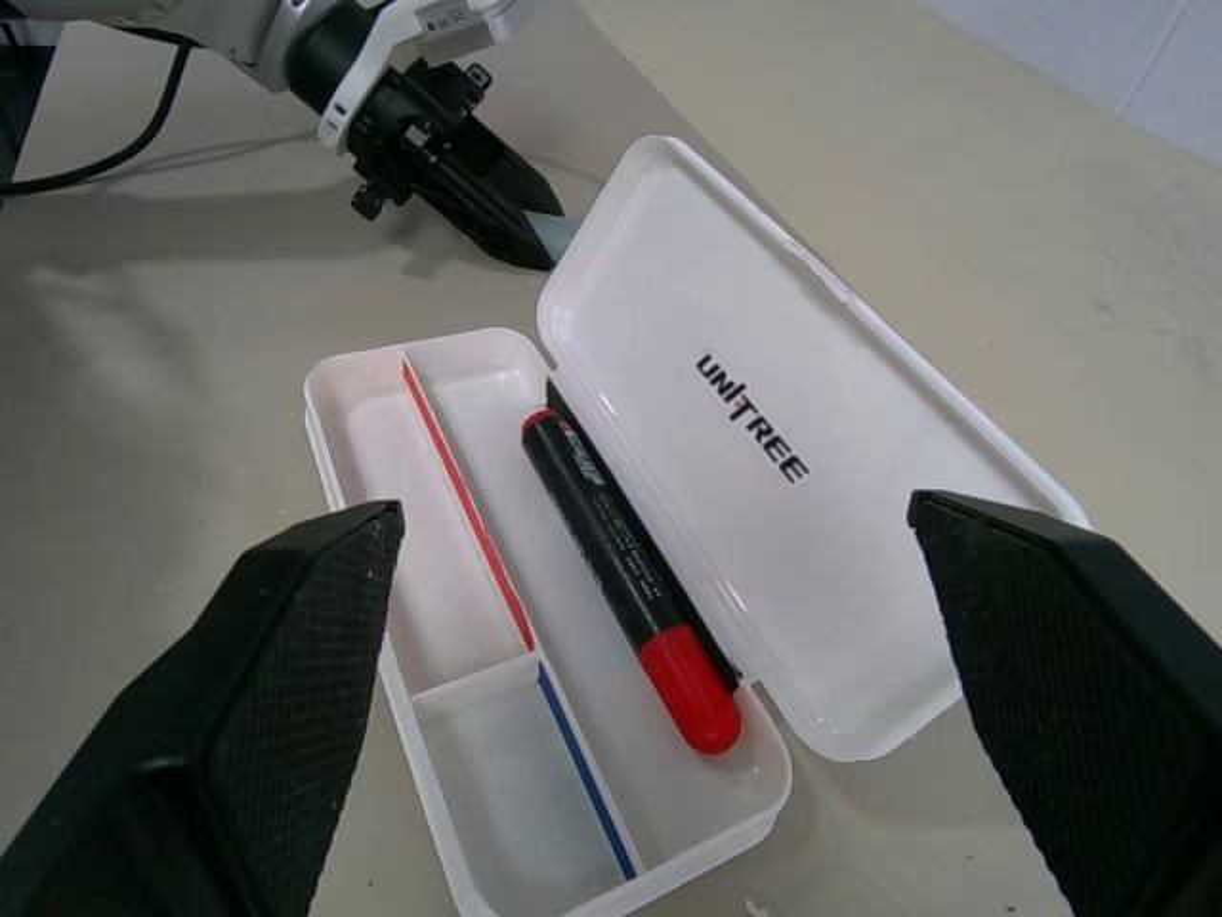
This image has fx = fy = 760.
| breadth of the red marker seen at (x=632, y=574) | 0.7 inches. |
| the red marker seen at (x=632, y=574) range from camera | 8.6 inches. |
